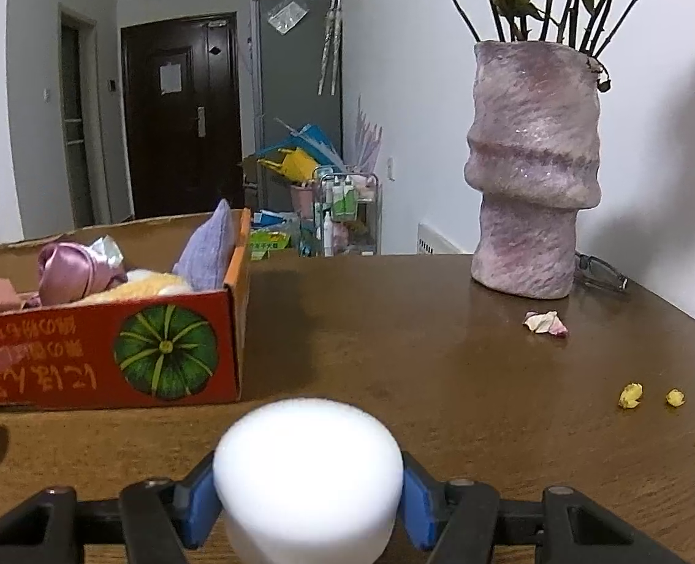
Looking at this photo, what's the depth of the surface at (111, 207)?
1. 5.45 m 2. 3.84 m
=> 2.
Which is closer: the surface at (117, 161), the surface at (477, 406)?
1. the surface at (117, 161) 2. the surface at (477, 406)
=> 2.
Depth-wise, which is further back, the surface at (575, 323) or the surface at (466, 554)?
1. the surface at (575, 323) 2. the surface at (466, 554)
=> 1.
